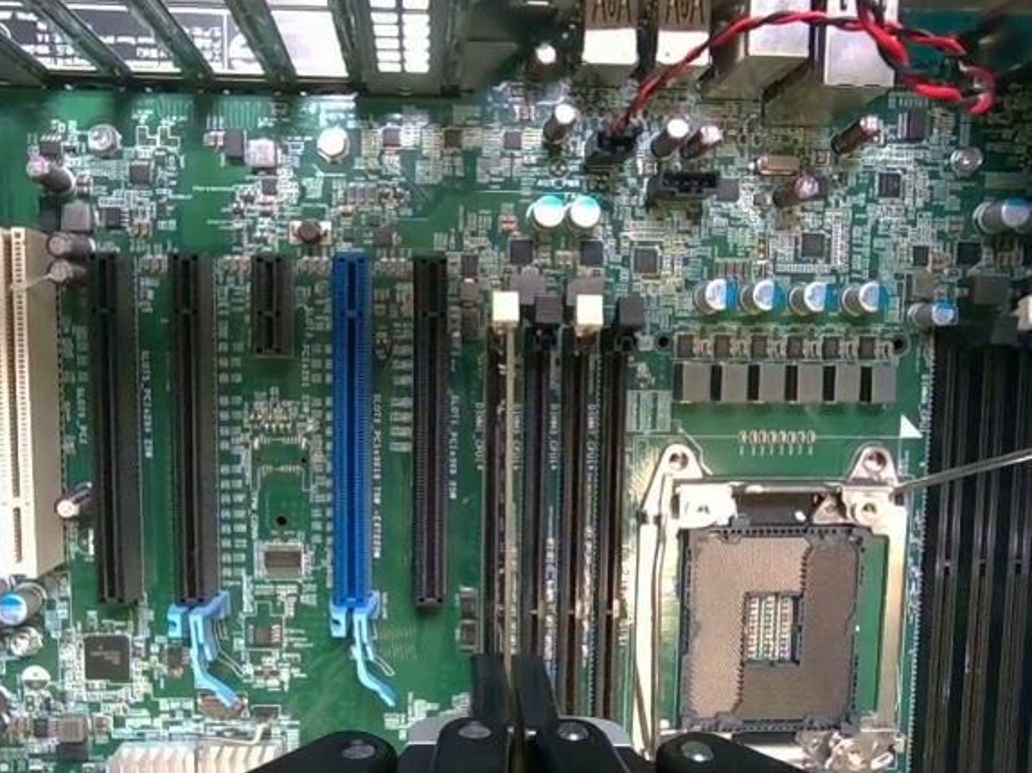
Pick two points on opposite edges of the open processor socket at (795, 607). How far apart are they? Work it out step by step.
Actual size: about 8.0 cm
Edges: (633, 603), (903, 611)
Size in pixels = sqrt((903 - 633)^2 + (611 - 603)^2) = 270 px
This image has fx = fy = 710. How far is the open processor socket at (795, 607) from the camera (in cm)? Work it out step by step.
Distance from the camera = focal length * actual size / size in pixels = 710 * 8.0 / 270 = 21.0 cm
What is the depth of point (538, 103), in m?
0.188
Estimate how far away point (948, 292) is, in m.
0.196
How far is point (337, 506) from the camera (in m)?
0.185
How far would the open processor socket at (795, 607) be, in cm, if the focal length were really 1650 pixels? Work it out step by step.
Distance from the camera = focal length * actual size / size in pixels = 1650 * 8.0 / 270 = 48.9 cm
